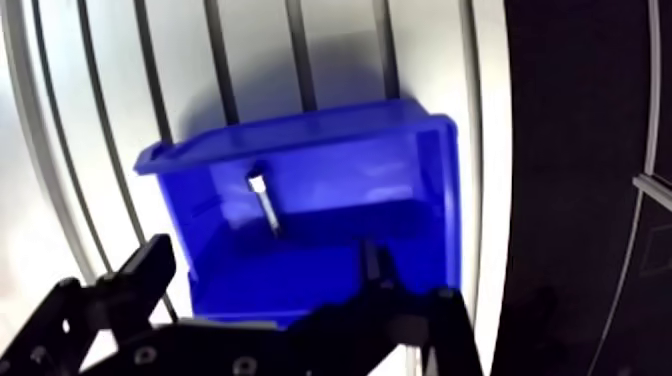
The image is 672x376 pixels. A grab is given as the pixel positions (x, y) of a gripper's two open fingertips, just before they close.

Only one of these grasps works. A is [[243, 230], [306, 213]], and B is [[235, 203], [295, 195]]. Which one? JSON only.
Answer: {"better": "B", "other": "slips"}

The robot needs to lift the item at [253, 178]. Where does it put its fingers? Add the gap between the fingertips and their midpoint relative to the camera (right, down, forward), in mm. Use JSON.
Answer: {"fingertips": [[229, 208], [304, 182]], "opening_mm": 54, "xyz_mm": [-42, -1, 242]}

